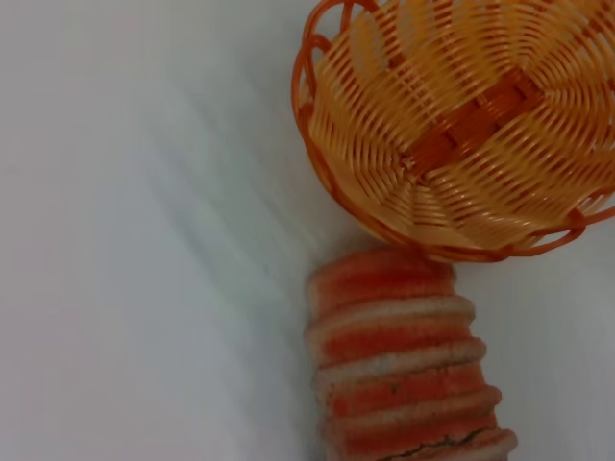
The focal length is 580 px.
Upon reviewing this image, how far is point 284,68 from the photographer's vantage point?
257 mm

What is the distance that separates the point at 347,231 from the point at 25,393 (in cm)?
13.0

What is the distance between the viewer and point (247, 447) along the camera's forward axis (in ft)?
0.674

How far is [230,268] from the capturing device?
225 mm

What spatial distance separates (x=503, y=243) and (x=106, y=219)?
145 millimetres

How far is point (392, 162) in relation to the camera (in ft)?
0.800

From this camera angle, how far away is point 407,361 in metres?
0.182

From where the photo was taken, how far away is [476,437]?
0.591ft

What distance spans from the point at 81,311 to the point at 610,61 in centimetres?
24.0

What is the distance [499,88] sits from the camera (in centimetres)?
26.4

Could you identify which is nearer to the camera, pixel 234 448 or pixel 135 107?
pixel 234 448

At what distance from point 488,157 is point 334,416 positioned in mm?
130

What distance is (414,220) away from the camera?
9.07 inches

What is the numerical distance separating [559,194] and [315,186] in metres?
0.094

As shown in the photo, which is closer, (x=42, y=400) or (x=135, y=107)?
(x=42, y=400)

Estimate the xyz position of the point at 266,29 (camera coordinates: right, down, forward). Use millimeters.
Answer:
(-15, -91, 261)

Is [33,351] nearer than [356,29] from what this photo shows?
Yes

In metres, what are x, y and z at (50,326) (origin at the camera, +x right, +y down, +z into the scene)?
(-0.087, 0.032, 0.206)

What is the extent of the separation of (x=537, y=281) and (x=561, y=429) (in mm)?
59

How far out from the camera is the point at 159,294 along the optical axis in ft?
0.711

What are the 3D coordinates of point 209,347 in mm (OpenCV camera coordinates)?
(-34, 42, 214)
